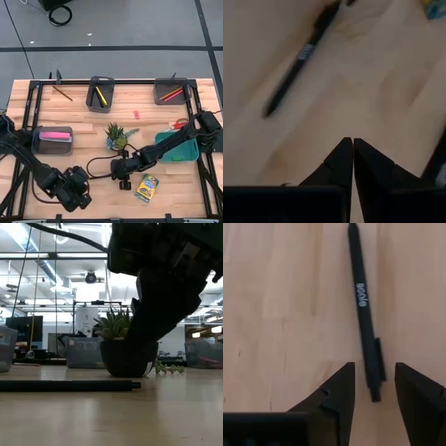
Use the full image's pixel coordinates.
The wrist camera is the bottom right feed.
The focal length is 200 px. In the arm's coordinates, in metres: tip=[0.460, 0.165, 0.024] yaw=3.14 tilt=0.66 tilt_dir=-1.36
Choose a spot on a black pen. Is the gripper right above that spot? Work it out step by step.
Black pen: at (363, 306)
Spot straight below the gripper: (379, 373)
Gap right in the picture ≈ -0.009 m
Gap up in the picture ≈ 0.047 m
Picture right, in the arm's axes = (cos(yaw), sin(yaw)) = (cos(3.14), sin(3.14)) = (-1.000, 0.002)
Picture up, in the arm's axes = (-sin(yaw), cos(yaw)) = (-0.002, -1.000)
Move = gap right × picture right + gap up × picture up = -0.009 × (-1.000, 0.002) + 0.047 × (-0.002, -1.000) = (0.009, -0.047) m
Target = tip + move = (0.460, 0.165) + (0.009, -0.047) = (0.469, 0.118) m
Length of the move = √(0.009² + (-0.047)²) = 0.048 m
Lined up (within 0.02 m)? 0.048 ≥ 0.02, so no
